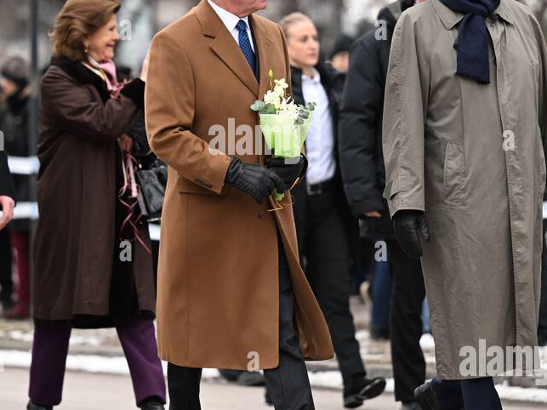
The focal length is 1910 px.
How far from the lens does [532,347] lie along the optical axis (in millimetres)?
7870

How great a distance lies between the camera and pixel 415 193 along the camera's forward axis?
7756 mm

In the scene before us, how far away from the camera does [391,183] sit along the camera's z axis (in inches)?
308

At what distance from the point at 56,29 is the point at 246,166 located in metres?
2.45

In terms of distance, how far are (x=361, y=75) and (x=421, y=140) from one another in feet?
7.35

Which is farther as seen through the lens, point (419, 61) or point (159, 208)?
point (159, 208)

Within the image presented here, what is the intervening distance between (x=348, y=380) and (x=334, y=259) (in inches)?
27.5

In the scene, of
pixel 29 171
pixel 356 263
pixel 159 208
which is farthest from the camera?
pixel 29 171

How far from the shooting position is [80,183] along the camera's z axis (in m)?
9.67

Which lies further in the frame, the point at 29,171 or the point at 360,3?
the point at 360,3

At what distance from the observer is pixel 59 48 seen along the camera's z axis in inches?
382

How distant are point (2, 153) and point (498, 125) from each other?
272 centimetres

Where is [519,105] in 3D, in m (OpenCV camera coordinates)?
(1.02, -0.41, 7.90)

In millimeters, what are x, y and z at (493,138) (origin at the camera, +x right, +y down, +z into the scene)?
(908, -275, 7889)

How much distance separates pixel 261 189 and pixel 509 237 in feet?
3.55

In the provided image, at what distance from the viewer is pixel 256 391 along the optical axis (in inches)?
479

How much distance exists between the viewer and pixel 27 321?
1681cm

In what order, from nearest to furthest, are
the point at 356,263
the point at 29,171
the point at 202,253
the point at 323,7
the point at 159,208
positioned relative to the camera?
the point at 202,253
the point at 159,208
the point at 356,263
the point at 29,171
the point at 323,7

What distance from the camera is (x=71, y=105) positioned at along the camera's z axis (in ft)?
31.2

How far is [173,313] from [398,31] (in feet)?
4.98

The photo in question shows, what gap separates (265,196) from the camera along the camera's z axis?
7.72 m

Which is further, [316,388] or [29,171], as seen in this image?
[29,171]

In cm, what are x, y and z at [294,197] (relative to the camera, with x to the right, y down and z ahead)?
(12, -4, 1049)
